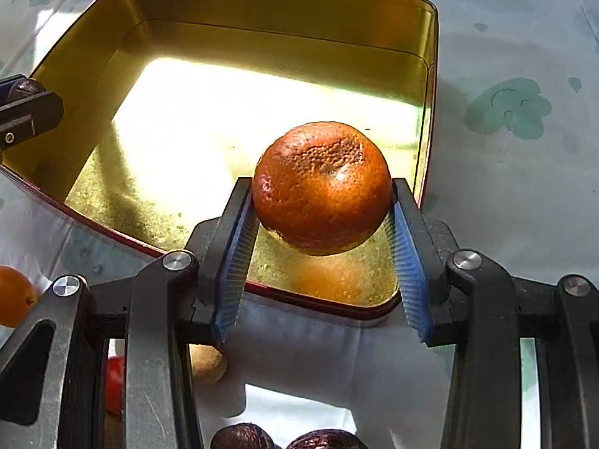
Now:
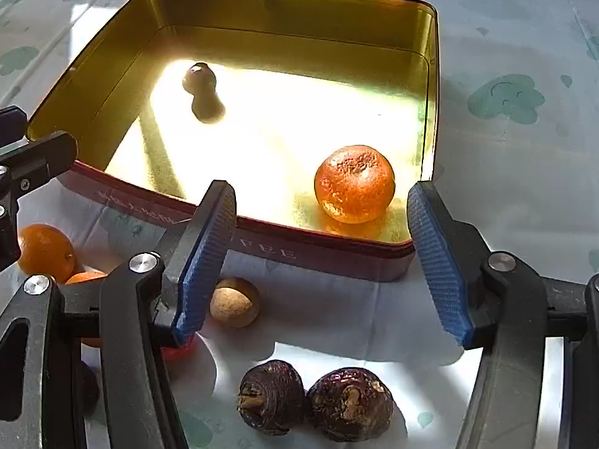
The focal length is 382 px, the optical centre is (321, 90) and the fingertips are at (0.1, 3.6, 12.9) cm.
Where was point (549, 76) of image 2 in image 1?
[555, 79]
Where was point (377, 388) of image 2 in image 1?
out of view
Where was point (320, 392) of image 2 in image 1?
out of view
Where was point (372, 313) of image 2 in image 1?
[353, 366]
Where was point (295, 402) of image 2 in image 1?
out of view
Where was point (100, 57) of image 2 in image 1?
[70, 58]
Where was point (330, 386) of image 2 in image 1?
out of view
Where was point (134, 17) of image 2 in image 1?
[107, 12]
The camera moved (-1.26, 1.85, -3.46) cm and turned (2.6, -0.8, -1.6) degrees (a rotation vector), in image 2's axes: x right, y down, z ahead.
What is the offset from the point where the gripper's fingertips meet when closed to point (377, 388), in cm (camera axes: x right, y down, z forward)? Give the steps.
In image 1: out of view, so can't triangulate
Depth by eye: about 12.4 cm
Right of the camera: about 2.4 cm
Down from the camera: about 12.7 cm
Offset = (right, down, depth) - fingertips = (2.4, 12.7, 12.4) - (0.1, 3.6, 12.9) = (2.3, 9.1, -0.5) cm
If I closed now, would that point be between the fingertips? no
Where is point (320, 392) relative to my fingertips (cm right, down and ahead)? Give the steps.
In image 1: out of view, so can't triangulate
Depth by eye: about 12.4 cm
Right of the camera: about 0.0 cm
Down from the camera: about 12.8 cm
Offset = (right, down, depth) - fingertips = (0.0, 12.8, 12.4) - (0.1, 3.6, 12.9) = (-0.1, 9.2, -0.5) cm
If I closed now, would that point be between the fingertips? no
